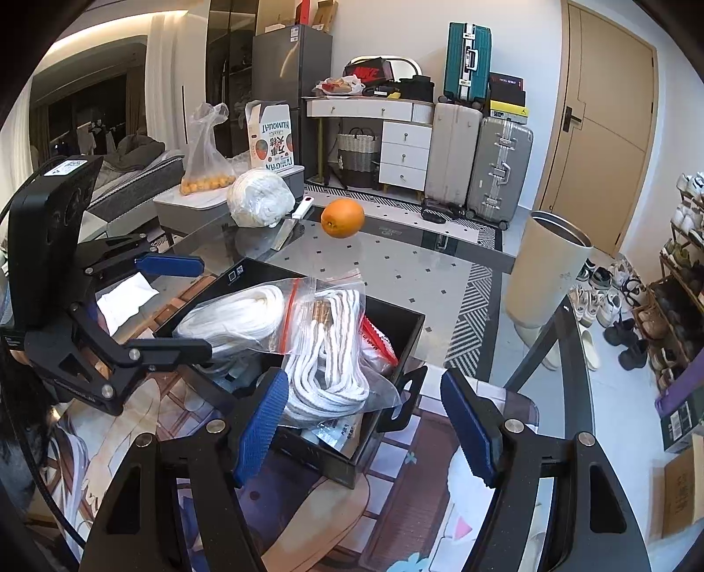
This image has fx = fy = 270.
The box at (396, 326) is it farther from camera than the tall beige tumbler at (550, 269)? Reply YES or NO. NO.
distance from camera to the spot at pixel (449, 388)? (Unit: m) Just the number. 0.101
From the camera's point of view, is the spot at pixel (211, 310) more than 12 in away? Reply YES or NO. NO.
